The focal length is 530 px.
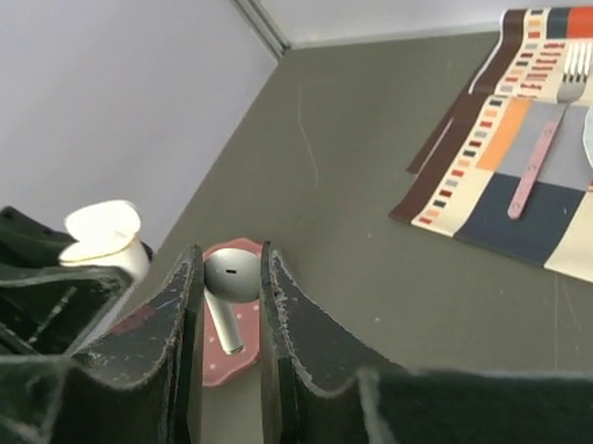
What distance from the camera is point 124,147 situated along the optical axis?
807 millimetres

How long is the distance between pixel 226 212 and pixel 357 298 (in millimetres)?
281

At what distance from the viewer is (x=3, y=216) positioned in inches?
13.60

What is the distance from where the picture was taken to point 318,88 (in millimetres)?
840

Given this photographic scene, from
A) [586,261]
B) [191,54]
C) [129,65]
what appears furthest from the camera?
[191,54]

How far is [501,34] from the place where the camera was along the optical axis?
678 mm

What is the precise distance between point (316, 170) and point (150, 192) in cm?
29.4

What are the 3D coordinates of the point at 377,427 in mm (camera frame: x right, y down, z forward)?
(5, 14, 37)

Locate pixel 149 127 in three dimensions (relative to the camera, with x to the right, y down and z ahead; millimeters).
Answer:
(-238, -153, 831)

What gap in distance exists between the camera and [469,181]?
0.59 metres

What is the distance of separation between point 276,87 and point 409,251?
1.461ft

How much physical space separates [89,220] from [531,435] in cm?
31.7

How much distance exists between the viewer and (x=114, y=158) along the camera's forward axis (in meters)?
0.80

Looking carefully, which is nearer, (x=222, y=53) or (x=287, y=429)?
(x=287, y=429)

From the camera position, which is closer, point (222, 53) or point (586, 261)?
point (586, 261)

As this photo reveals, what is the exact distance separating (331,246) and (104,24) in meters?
0.47

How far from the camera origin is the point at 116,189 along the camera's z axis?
0.81 meters

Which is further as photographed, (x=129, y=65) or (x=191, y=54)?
(x=191, y=54)

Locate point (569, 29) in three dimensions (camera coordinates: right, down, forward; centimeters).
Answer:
(31.2, -22.2, 61.7)

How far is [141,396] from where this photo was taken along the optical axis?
43mm

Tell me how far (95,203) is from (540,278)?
0.61 metres

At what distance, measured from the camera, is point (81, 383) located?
0.04 metres

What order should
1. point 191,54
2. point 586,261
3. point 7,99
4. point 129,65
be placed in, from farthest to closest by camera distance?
point 191,54
point 129,65
point 7,99
point 586,261
